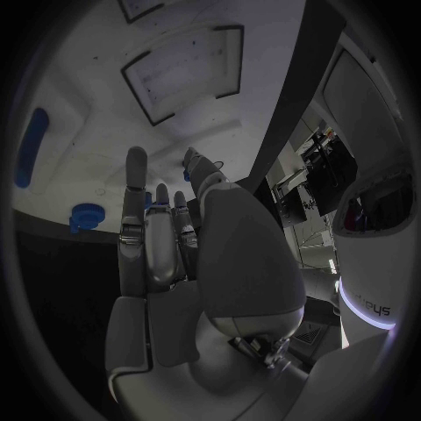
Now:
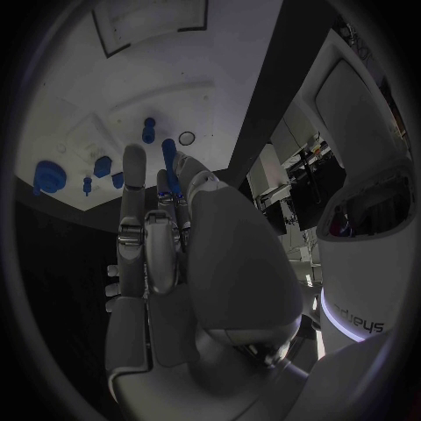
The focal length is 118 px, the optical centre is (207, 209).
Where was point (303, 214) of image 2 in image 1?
[321, 198]
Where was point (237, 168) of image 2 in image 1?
[257, 174]
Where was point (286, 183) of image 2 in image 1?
[302, 168]
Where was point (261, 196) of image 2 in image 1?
[278, 184]
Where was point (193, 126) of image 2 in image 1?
[222, 157]
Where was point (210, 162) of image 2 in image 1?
[234, 176]
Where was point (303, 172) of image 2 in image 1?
[318, 155]
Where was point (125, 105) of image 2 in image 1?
[164, 153]
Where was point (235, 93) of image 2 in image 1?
[256, 122]
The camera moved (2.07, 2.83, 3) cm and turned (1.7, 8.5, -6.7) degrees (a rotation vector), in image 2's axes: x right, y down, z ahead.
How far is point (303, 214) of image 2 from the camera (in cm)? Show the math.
In image 1: (321, 198)
Lens distortion: too large to triangulate
Estimated depth ≈ 86.6 cm
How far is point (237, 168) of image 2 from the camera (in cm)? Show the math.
In image 1: (257, 174)
Lens distortion: too large to triangulate
Estimated depth ≈ 27.8 cm
